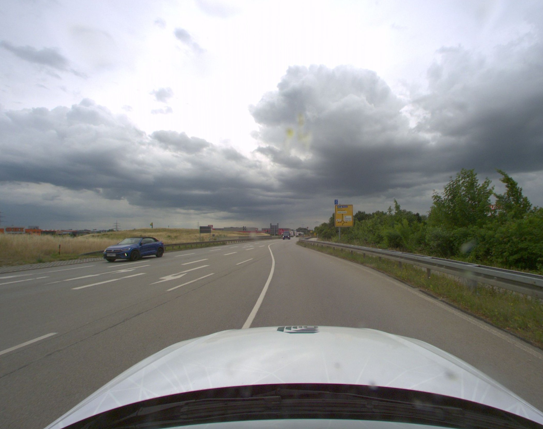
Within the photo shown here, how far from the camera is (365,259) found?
38.7ft

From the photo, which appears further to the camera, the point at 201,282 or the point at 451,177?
the point at 451,177

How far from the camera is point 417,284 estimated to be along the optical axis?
657cm

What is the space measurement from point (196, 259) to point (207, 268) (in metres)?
4.76

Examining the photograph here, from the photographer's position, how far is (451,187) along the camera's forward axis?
496 inches

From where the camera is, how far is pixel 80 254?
21.5 m

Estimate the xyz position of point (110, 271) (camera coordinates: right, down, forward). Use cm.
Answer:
(-715, 257, 1188)

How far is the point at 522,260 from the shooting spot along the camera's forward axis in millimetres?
9893

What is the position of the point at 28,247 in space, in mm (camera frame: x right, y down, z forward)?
(-17383, 2401, 19754)

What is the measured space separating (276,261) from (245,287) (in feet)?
22.3

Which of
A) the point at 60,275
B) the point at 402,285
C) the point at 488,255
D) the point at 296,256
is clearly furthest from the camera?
the point at 296,256

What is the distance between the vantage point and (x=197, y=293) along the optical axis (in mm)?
6735

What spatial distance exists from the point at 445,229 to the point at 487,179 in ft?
10.9

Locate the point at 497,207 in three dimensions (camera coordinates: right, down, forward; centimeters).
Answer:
(1159, -34, 1192)

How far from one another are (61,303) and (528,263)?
574 inches

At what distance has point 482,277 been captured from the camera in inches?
182

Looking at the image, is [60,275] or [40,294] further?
[60,275]

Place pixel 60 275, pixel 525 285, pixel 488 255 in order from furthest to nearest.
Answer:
pixel 60 275 → pixel 488 255 → pixel 525 285

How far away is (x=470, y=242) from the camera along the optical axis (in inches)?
414

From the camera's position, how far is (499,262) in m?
8.98

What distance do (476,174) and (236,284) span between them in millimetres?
13281

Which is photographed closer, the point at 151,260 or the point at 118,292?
the point at 118,292

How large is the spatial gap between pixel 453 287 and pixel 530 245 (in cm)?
486
